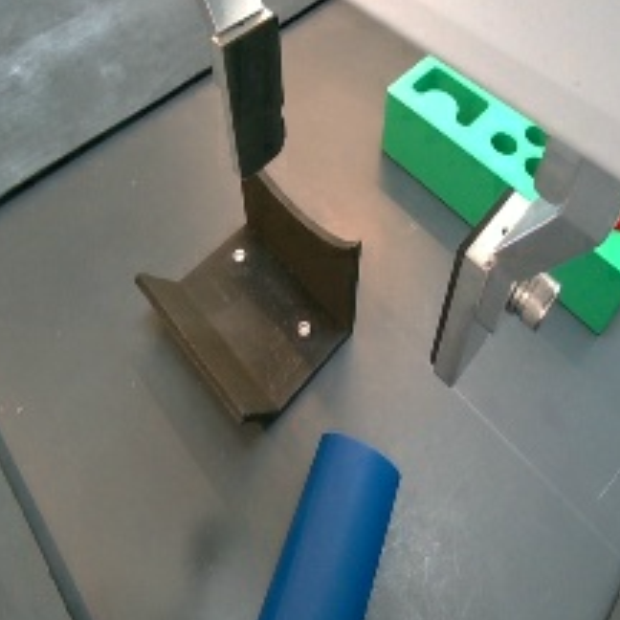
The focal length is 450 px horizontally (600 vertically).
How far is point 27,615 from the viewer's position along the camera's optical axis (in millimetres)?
236

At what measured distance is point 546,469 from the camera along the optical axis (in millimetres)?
290

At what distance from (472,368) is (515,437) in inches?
1.85

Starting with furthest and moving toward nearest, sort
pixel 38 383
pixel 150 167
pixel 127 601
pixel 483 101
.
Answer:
pixel 150 167
pixel 483 101
pixel 38 383
pixel 127 601

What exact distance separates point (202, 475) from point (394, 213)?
0.760 feet

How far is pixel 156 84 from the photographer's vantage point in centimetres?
46.5

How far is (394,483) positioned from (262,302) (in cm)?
14.6

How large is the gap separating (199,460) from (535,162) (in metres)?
0.312

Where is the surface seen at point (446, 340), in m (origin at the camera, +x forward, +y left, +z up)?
(0.127, -0.039, -0.006)

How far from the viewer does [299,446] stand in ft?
0.987

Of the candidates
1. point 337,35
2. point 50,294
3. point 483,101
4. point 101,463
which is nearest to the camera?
point 101,463

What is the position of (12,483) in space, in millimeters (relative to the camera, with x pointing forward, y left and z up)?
(293, 193, -85)

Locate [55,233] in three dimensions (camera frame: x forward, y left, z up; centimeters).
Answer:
(39.2, 21.9, 4.9)

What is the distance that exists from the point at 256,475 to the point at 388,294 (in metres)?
0.149

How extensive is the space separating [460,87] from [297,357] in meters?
0.245

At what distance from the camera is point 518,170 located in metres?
0.350

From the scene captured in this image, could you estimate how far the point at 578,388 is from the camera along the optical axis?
1.041ft

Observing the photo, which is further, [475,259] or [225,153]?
[225,153]

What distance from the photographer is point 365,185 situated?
416mm

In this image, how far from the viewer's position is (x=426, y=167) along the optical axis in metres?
0.402

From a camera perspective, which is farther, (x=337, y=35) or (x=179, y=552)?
(x=337, y=35)

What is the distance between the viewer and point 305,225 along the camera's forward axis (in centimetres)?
31.5

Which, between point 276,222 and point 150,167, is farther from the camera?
point 150,167
